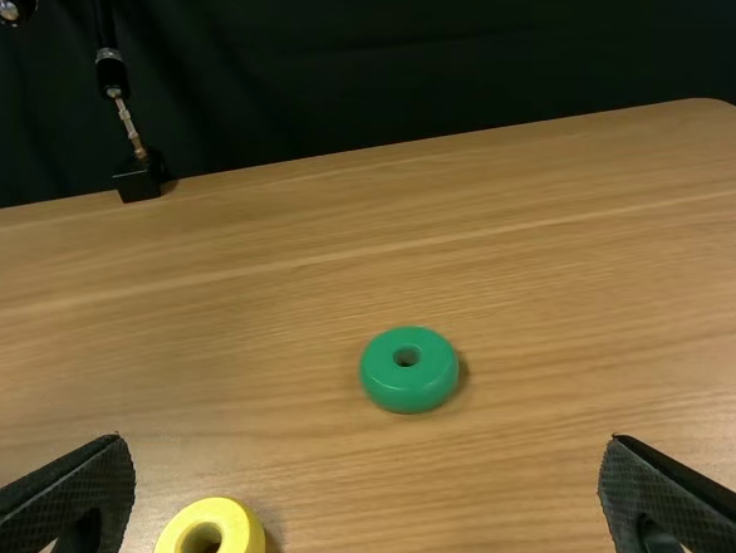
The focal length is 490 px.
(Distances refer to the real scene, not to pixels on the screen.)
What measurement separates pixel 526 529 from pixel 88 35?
0.72 m

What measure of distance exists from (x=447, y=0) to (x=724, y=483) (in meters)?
0.58

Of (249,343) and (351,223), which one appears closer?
(249,343)

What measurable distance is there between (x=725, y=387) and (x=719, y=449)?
0.04m

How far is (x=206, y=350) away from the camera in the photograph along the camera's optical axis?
343 mm

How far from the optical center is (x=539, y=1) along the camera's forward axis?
1.983ft

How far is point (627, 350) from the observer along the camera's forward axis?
0.29 meters

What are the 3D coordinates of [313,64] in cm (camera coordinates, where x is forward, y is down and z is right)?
(65.2, -28.3, -7.3)

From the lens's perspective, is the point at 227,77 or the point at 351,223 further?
the point at 227,77

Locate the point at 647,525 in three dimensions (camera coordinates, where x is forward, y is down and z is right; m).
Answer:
(0.081, 0.042, 0.047)

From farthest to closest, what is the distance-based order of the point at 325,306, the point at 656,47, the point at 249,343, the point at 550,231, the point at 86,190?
1. the point at 86,190
2. the point at 656,47
3. the point at 550,231
4. the point at 325,306
5. the point at 249,343

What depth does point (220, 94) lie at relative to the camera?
0.68 meters

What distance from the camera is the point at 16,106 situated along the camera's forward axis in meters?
0.66

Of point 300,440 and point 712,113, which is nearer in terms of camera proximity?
point 300,440

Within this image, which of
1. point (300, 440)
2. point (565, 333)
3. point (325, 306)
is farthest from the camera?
point (325, 306)

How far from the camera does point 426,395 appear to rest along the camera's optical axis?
26.6cm

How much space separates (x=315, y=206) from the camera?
0.50 meters

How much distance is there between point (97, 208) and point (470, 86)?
19.61 inches

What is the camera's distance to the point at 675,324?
304 mm

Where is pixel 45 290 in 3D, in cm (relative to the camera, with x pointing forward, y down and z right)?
(43.5, 1.3, -29.2)

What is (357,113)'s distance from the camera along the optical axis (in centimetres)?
68.6

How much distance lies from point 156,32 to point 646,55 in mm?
639

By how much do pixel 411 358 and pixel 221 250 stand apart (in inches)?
9.38
